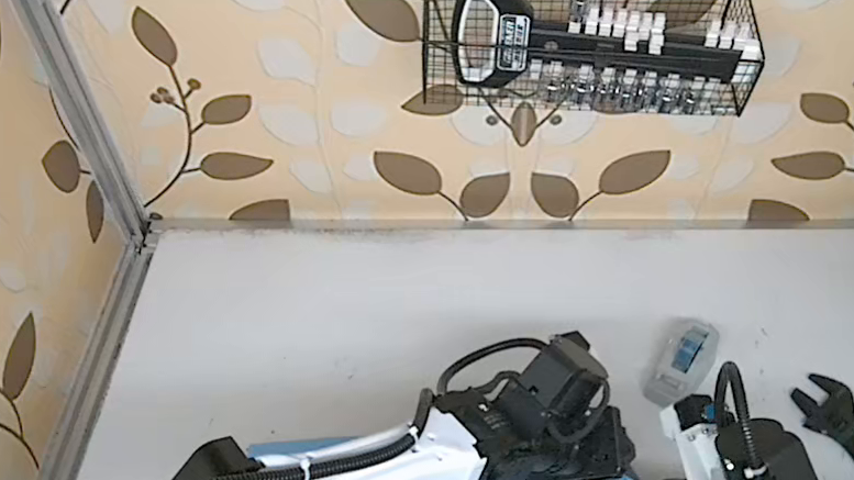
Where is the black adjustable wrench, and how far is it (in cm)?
(835, 414), 100.4 cm
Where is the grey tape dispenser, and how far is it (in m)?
(684, 349), 1.020 m
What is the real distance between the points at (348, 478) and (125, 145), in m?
0.83
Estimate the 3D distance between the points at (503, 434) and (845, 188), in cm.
82.3
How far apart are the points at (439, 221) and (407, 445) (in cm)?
72.0
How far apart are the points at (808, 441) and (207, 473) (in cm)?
77.0
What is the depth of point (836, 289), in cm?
115.8
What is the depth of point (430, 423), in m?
0.61
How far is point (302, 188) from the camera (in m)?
1.21
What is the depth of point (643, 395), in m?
1.04
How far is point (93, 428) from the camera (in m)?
1.03
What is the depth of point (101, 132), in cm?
112.4
